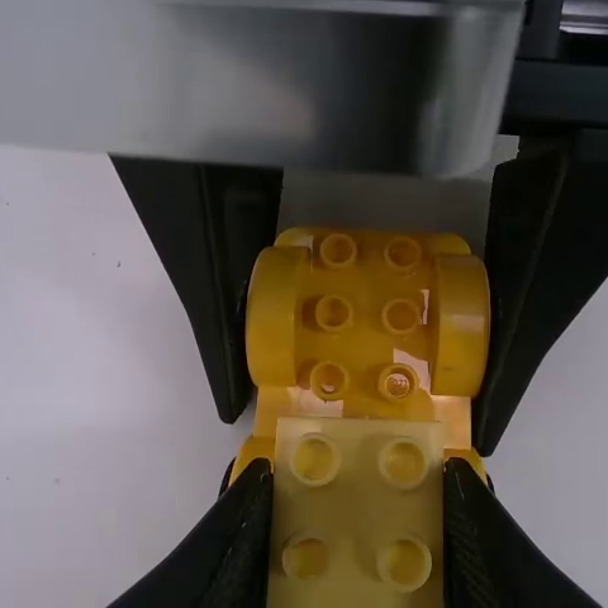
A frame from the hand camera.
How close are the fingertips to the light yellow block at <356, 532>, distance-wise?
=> approx. 8 mm
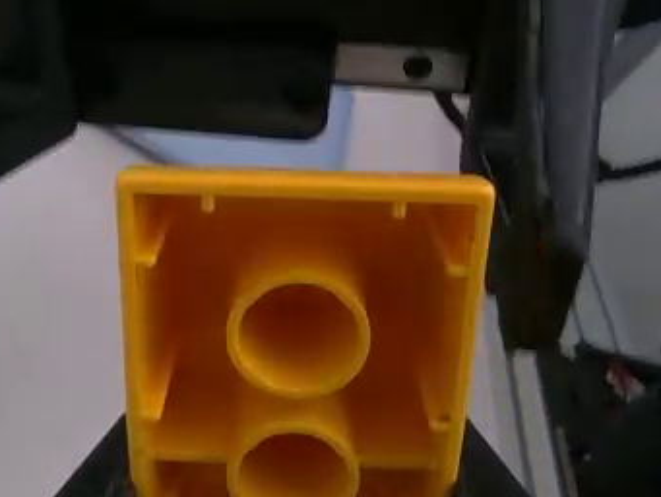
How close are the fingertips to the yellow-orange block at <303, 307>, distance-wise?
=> approx. 26 mm
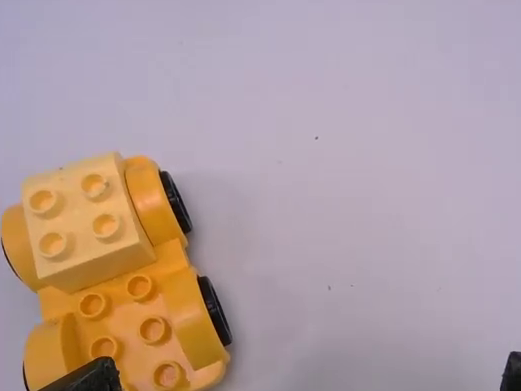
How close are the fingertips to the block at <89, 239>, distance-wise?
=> approx. 83 mm
